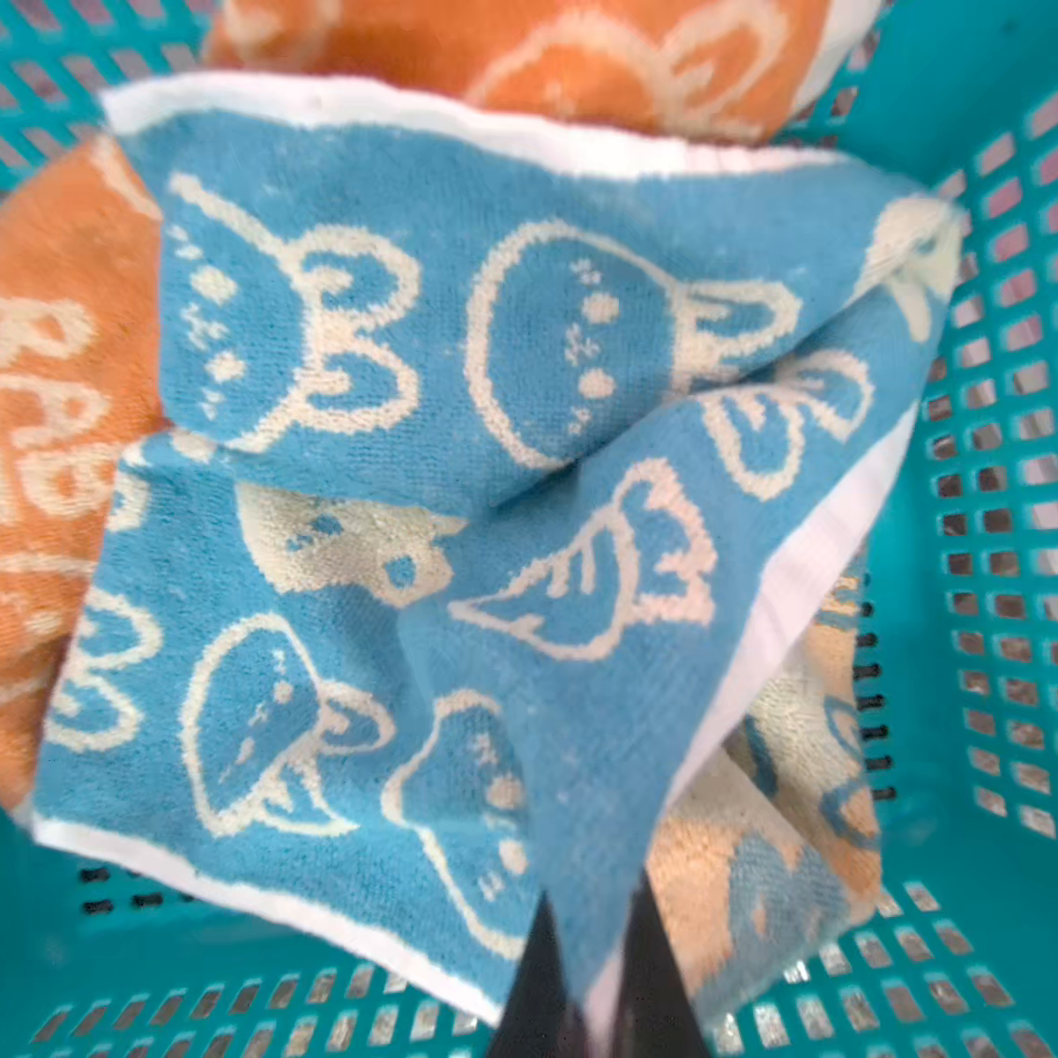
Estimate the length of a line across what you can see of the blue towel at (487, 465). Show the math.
True span ≈ 17.3 cm
Edge pixels: (409, 979), (541, 120)
Apparent span = √((541 - 409)² + (979 - 120)²) = 869 px
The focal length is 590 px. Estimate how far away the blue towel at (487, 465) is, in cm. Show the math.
Distance from the camera = focal length · true span / apparent span = 590 · 17.3 / 869 = 11.7 cm
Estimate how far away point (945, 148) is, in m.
0.157
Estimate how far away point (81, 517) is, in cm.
15.4
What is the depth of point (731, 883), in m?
0.127
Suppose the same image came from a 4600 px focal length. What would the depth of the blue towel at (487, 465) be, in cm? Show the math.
Distance from the camera = focal length · true span / apparent span = 4600 · 17.3 / 869 = 91.6 cm
